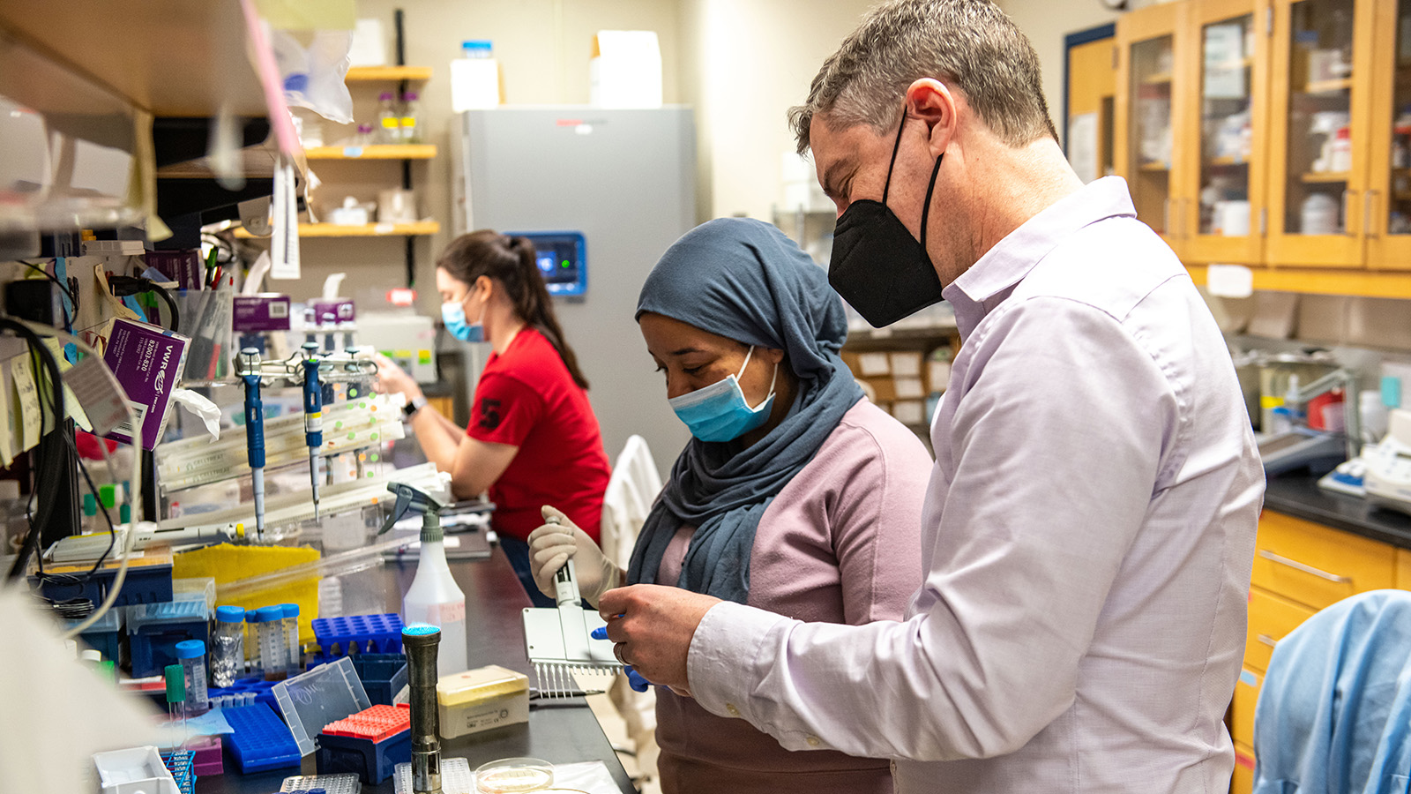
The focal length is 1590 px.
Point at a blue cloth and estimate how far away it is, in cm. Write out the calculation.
Location: (755, 314)
Opposite edges: (712, 594), (769, 227)
Size in the image = sqrt((769 - 712)**2 + (594 - 227)**2) = 371 px
Physical size ~ 47.0 cm
Depth = focal length * physical size / size in the image = 1590 * 47.0 / 371 = 201.4 cm
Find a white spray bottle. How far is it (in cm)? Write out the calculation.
Location: (432, 580)
Opposite edges: (408, 485), (455, 673)
Size in the image = sqrt((455 - 408)**2 + (673 - 485)**2) = 194 px
Physical size ~ 26.1 cm
Depth = focal length * physical size / size in the image = 1590 * 26.1 / 194 = 213.9 cm
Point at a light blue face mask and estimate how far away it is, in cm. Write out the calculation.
Location: (723, 408)
Opposite edges: (682, 420), (773, 393)
Size in the image = sqrt((773 - 682)**2 + (420 - 393)**2) = 95 px
Physical size ~ 12.2 cm
Depth = focal length * physical size / size in the image = 1590 * 12.2 / 95 = 204.2 cm
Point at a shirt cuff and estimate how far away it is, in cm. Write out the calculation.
Location: (728, 657)
Opposite edges: (712, 712), (744, 606)
Size in the image = sqrt((744 - 712)**2 + (712 - 606)**2) = 111 px
Physical size ~ 10.7 cm
Depth = focal length * physical size / size in the image = 1590 * 10.7 / 111 = 153.3 cm
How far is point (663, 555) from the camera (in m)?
2.077
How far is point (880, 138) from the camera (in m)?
1.599
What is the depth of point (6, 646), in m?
1.081
